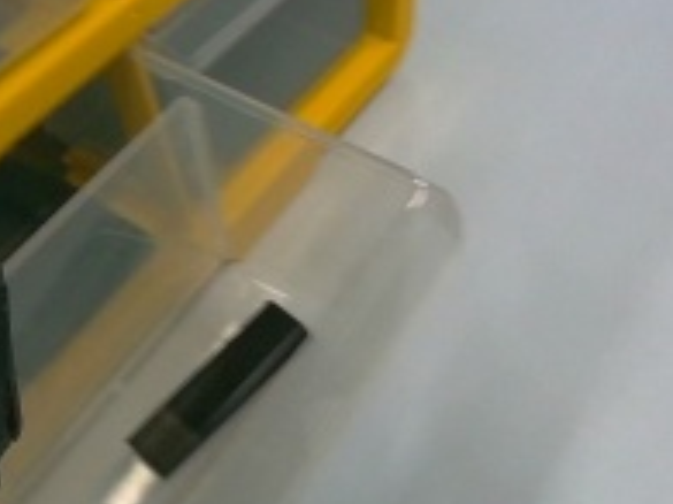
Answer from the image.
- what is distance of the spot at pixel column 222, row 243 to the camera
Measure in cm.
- 26.6 cm
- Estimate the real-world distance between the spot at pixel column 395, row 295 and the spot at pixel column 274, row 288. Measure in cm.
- 4.4 cm
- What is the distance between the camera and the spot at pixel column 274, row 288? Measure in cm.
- 27.4 cm
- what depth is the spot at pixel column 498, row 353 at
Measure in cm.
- 25.7 cm
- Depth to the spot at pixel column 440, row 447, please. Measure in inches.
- 9.4 in
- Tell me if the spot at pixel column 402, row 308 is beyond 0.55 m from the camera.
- no
